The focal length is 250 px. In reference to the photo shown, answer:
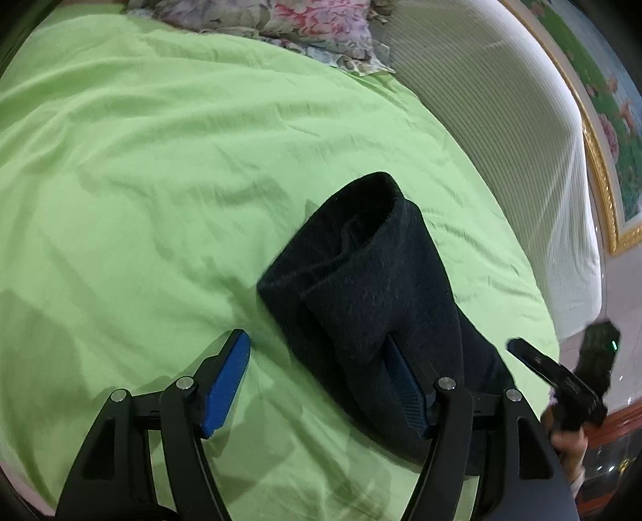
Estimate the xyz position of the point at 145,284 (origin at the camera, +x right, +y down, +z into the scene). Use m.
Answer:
(-0.089, 0.008, 0.105)

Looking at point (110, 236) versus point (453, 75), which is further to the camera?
point (453, 75)

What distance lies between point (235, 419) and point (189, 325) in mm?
56

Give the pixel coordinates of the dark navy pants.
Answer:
[360, 288]

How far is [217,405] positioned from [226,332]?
54mm

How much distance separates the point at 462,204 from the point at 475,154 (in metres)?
0.214

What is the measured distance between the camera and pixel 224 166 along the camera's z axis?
0.507ft

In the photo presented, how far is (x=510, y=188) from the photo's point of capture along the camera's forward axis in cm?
46.0

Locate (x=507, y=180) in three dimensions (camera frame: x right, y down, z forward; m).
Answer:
(0.465, -0.216, 0.452)

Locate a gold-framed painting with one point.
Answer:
(617, 120)

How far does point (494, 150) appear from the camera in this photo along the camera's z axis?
421 millimetres

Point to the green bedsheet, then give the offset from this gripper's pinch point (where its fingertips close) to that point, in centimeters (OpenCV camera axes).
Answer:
(140, 160), offset (-11.6, -10.5, -1.1)

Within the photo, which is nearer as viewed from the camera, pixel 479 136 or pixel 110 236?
pixel 110 236

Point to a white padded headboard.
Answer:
[501,120]

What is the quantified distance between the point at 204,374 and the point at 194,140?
0.156 metres

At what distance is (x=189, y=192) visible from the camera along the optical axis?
13.5 cm

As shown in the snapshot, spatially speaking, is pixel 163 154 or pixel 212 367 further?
pixel 163 154

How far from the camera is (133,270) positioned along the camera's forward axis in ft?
0.338

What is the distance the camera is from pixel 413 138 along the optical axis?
13.22 inches

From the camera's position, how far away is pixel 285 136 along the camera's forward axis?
0.196 metres

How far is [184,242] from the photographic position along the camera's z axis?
0.409 ft
